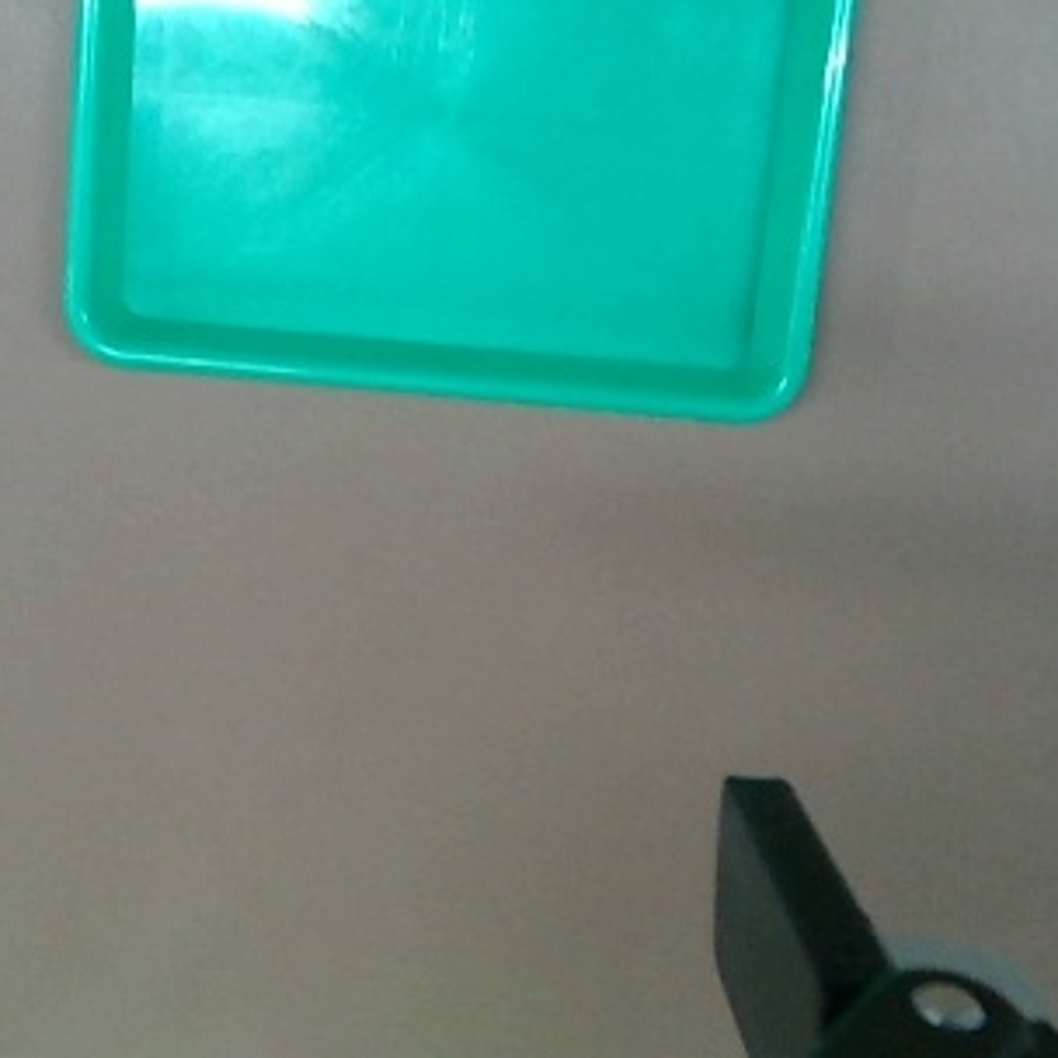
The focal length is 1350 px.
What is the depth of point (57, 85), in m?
0.622
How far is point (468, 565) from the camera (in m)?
0.653
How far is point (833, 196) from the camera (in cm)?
62.0
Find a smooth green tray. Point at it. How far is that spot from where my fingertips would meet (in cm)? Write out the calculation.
Where the fingertips would meet: pixel (323, 855), depth ≈ 16.4 cm
Smooth green tray: pixel (461, 102), depth ≈ 61.7 cm
Ahead = object depth - fingertip depth = 61.7 - 16.4 = 45.3 cm
Right of the fingertips ≈ 3.5 cm
Down from the fingertips ≈ -17.3 cm
Straight-line distance = √(ahead² + right² + down²) = √(45.3² + 3.5² + (-17.3)²) = 48.6 cm
